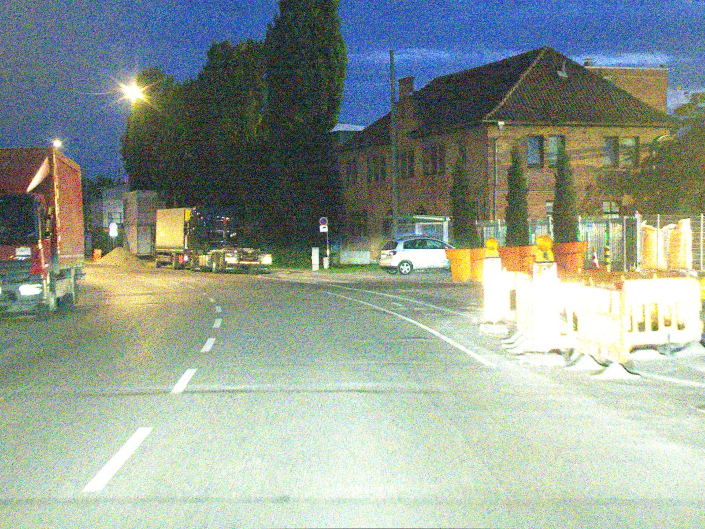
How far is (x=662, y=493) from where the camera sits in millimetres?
9281

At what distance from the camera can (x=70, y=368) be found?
18.9 metres

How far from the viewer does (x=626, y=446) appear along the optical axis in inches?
444

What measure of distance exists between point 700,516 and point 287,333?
54.6ft

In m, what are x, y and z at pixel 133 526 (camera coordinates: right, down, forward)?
(-1.19, 1.41, 8.20)

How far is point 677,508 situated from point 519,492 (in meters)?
1.00

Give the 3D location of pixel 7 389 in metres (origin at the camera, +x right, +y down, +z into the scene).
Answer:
(-3.70, 1.34, 16.25)

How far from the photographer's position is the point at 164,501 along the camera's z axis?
29.0 feet

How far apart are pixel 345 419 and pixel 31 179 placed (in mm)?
19261

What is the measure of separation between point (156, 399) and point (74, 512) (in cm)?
615

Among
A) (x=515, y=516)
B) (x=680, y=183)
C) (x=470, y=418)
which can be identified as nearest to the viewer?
(x=515, y=516)

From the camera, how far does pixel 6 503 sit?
351 inches

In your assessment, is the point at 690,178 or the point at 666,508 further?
the point at 690,178

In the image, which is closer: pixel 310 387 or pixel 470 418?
pixel 470 418

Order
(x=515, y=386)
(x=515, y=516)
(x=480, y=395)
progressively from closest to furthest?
(x=515, y=516) → (x=480, y=395) → (x=515, y=386)

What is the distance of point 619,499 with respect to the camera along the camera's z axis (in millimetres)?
9050

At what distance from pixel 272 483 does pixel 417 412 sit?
3944 millimetres

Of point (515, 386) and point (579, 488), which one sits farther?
point (515, 386)

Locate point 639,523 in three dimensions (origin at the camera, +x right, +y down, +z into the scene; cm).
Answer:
(156, 140, 820)

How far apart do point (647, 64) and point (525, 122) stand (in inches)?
482

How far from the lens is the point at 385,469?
10022 mm

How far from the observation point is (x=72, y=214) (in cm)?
3213

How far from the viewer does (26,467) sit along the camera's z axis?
34.1 ft
